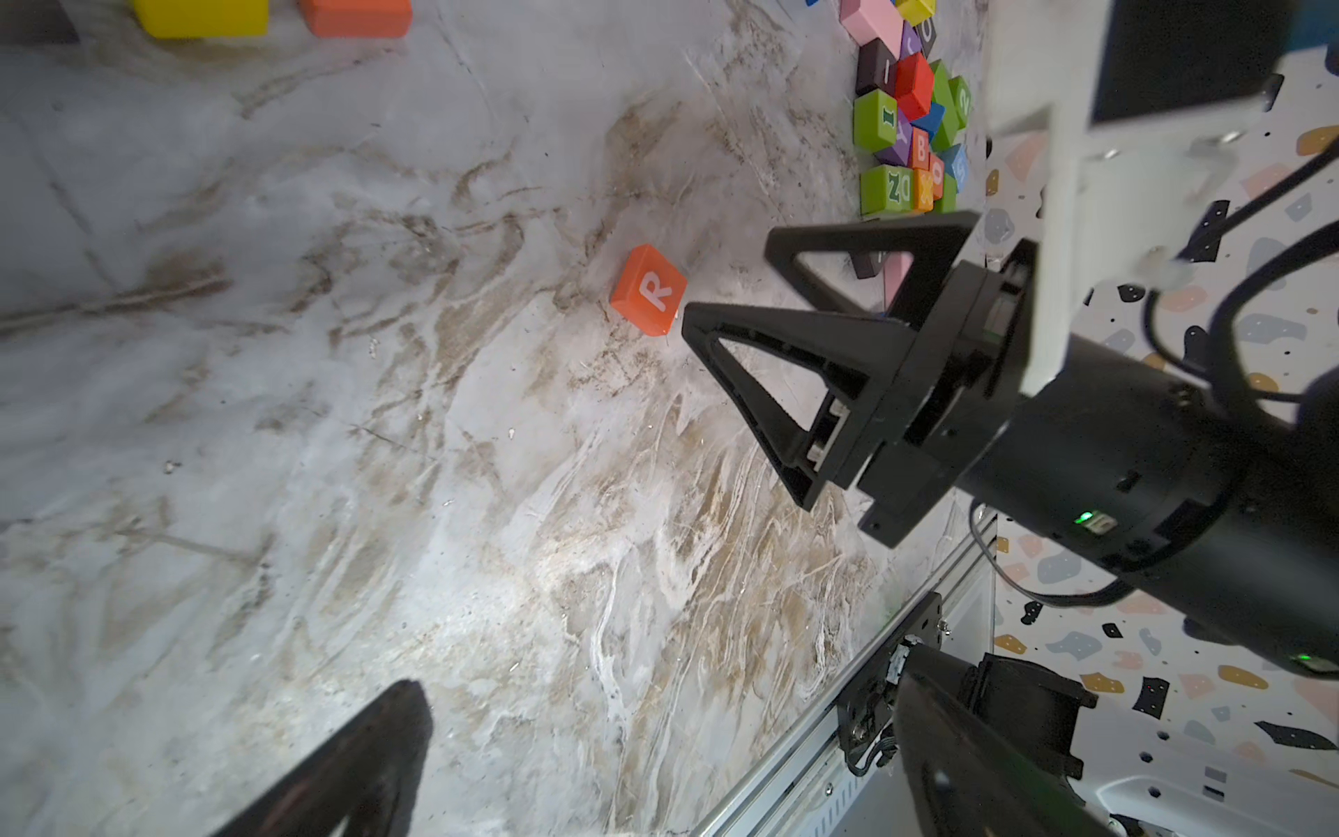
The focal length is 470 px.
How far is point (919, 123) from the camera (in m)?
0.382
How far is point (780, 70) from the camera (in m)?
0.286
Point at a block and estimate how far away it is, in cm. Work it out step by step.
Position in the image: (648, 294)
Edge pixels: (635, 325), (665, 258)
Apparent size = √((665 - 635)² + (325 - 258)²) = 73 px
Real size ≈ 3.5 cm
Depth = focal length × real size / apparent size = 470 × 3.5 / 73 = 22.5 cm
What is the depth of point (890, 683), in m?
0.440
